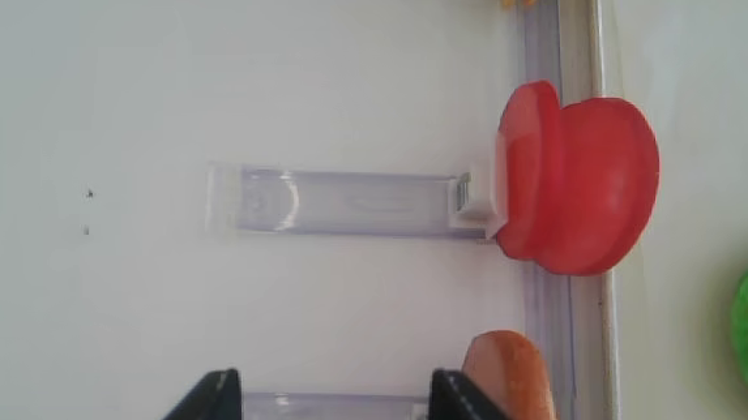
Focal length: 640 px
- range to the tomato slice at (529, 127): 0.273 meters
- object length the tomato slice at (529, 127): 0.076 meters
